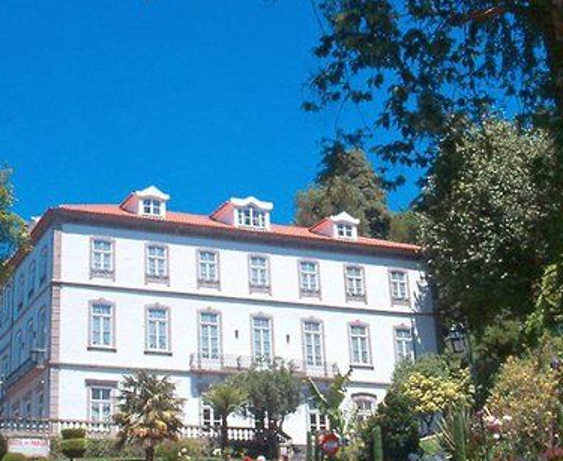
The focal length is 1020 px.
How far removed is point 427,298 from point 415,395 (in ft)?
49.4

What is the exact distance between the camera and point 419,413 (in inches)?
1632

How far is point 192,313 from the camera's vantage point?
51.2 m

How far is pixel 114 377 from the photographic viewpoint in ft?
160

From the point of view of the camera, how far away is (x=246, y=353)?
51642mm

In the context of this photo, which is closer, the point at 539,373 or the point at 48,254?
the point at 539,373

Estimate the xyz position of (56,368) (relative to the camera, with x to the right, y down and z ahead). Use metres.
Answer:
(-10.48, 6.44, 47.36)

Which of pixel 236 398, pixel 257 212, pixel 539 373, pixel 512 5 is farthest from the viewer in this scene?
pixel 257 212

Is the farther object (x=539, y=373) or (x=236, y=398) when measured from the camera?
(x=236, y=398)

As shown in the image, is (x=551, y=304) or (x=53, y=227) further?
(x=53, y=227)

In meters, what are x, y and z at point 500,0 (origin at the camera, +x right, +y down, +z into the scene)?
(3.16, -3.33, 14.99)

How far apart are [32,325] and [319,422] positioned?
15.4 meters

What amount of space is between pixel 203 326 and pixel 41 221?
972 centimetres

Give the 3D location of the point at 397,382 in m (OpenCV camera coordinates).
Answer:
(5.27, 6.96, 48.18)

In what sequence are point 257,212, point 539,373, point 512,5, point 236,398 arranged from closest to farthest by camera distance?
1. point 512,5
2. point 539,373
3. point 236,398
4. point 257,212

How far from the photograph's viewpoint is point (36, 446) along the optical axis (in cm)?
4252

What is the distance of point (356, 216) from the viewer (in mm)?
68163

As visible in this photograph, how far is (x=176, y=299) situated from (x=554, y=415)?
2564 cm

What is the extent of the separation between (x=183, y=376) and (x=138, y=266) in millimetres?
5798

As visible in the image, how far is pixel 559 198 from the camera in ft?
47.1

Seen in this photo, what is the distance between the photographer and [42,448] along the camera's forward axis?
42608 millimetres

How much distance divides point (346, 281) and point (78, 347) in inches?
597

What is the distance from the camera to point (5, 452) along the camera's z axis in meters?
39.1
